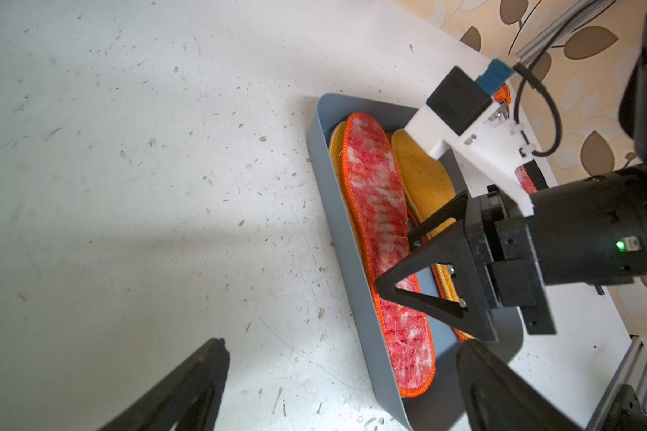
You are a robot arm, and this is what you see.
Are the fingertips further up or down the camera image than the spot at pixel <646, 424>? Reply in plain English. In the camera image, the fingertips appear further up.
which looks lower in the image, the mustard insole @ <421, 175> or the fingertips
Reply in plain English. The fingertips are lower in the image.
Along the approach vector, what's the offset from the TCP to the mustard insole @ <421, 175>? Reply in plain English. Depth-wise, along the approach, the mustard insole @ <421, 175> lies in front of the fingers by 8.1 inches.
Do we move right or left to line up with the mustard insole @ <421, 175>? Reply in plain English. To grasp the mustard insole @ <421, 175>, the jaws have to slide right.
